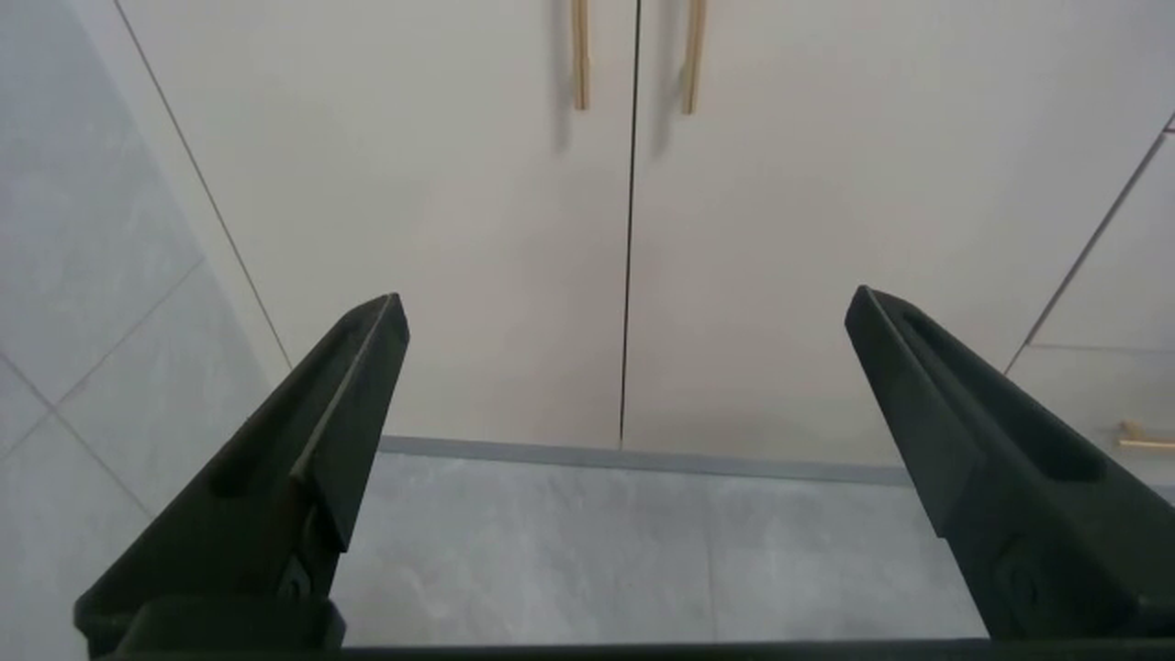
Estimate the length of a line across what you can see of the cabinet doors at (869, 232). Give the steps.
Actual size ≈ 36.4 cm
Opposite edges: (636, 232), (1091, 232)
Apparent size = 1091 - 636 = 455 px
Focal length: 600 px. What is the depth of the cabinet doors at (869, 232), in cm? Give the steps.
Distance = focal length · actual size / apparent size = 600 · 36.4 / 455 = 48.0 cm
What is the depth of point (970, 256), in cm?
49.5
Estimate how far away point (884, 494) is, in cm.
78.3
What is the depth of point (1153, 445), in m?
0.62
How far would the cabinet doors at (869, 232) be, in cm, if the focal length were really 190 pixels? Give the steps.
Distance = focal length · actual size / apparent size = 190 · 36.4 / 455 = 15.2 cm
